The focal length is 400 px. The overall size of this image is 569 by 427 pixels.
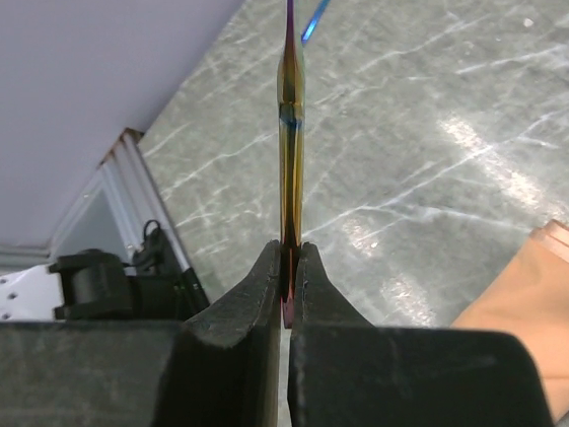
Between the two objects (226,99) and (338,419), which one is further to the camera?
(226,99)

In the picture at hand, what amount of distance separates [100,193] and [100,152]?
66mm

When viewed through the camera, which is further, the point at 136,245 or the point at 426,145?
the point at 136,245

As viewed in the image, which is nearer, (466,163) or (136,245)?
(466,163)

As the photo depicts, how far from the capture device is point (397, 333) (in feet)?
0.108

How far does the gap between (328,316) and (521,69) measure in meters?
0.333

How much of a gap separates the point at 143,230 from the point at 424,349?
1.872 ft

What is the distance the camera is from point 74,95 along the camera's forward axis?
56.6 centimetres

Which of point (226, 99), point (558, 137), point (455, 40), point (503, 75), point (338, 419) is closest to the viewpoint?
point (338, 419)

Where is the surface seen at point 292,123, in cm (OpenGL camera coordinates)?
(0.2, 2.5, -11.0)

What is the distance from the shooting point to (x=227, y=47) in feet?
1.778

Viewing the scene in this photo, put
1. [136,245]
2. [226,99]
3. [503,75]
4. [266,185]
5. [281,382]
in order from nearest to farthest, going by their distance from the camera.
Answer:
[281,382]
[503,75]
[266,185]
[226,99]
[136,245]

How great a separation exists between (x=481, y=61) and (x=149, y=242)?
0.453 metres

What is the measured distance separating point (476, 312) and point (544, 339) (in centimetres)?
4.6

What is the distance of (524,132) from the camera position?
0.308 m

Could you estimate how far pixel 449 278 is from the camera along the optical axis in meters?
0.326

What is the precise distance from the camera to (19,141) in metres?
0.579

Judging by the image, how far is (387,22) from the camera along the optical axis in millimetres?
399

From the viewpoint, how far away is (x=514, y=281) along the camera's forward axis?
0.274 metres

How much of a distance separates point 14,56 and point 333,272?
1.514ft

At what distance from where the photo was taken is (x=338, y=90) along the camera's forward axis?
423mm

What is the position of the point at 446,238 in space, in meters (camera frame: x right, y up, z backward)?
(0.138, -0.022, -0.333)

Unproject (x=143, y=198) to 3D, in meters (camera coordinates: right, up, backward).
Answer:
(-0.204, 0.022, -0.591)
